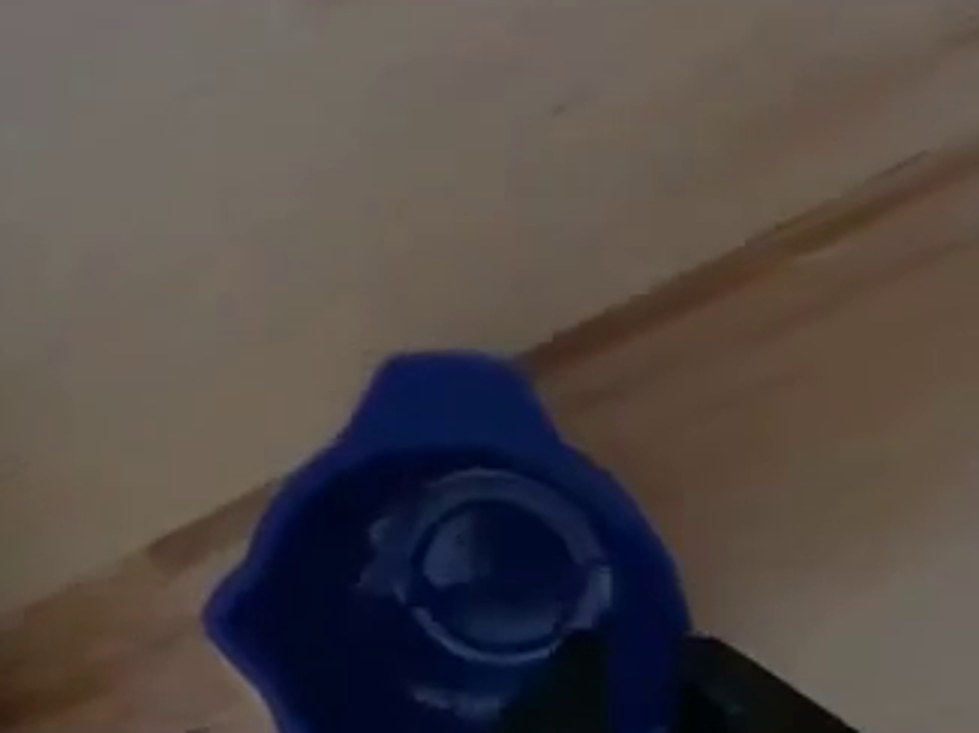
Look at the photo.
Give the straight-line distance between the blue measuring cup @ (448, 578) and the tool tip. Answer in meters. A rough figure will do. 0.03 m.
